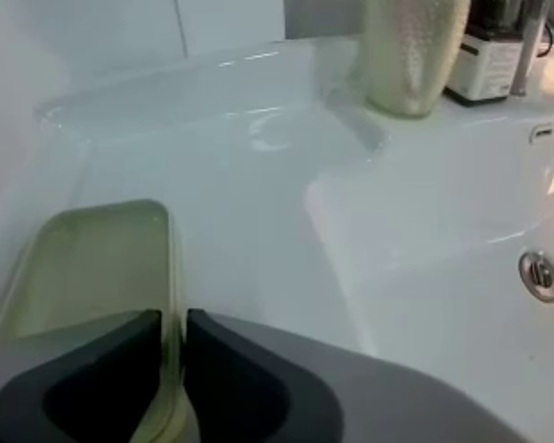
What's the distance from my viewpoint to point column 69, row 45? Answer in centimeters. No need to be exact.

~17 cm

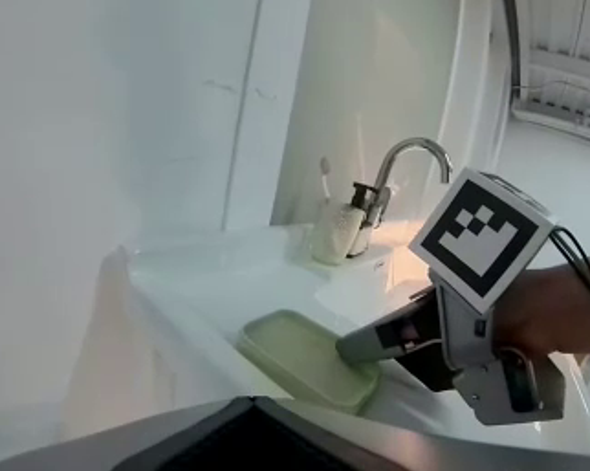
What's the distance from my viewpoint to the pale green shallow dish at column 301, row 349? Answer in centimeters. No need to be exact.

~24 cm

